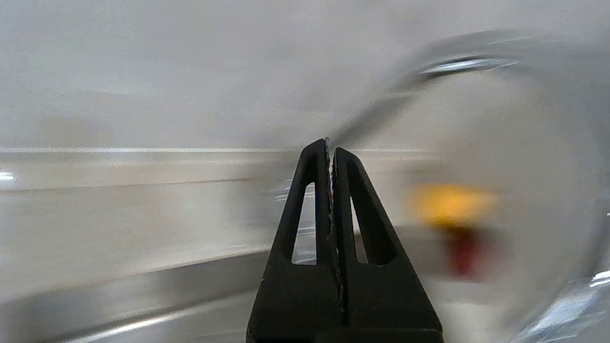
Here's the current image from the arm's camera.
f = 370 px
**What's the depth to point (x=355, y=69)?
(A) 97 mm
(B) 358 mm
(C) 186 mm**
B

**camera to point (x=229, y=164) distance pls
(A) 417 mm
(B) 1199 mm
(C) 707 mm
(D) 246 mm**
A

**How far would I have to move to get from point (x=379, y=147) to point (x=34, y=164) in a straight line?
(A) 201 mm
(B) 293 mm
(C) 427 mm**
C

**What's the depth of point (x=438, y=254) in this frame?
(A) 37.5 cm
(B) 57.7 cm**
B

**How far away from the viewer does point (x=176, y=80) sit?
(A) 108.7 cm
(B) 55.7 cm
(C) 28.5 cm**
C

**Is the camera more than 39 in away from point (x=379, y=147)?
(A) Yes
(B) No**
B

